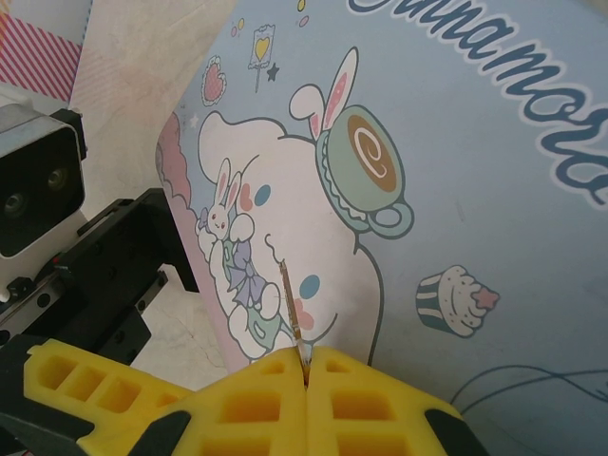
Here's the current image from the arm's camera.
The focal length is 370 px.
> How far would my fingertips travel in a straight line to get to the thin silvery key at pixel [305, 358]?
1.0 centimeters
